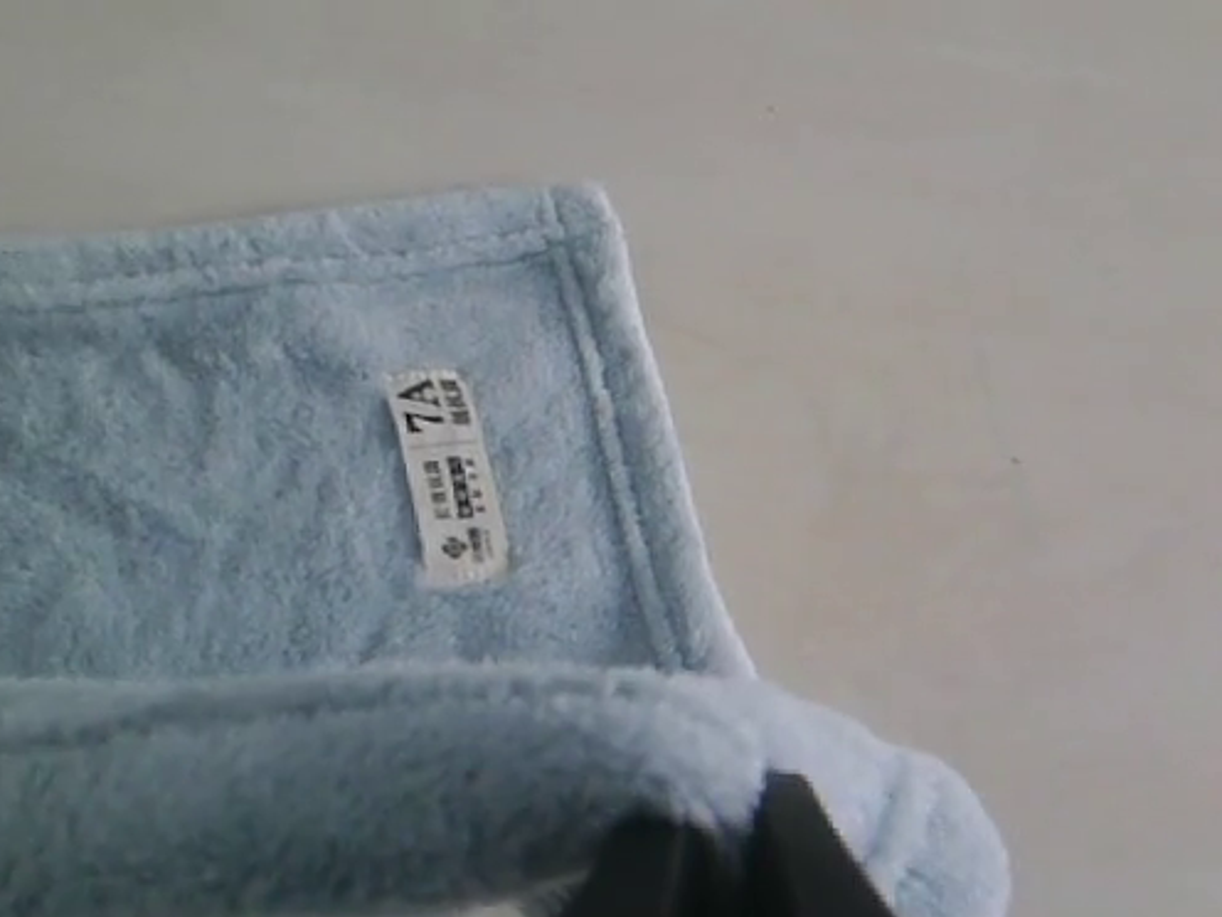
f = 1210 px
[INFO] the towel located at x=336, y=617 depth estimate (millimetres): 283
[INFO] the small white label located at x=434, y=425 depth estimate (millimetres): 309
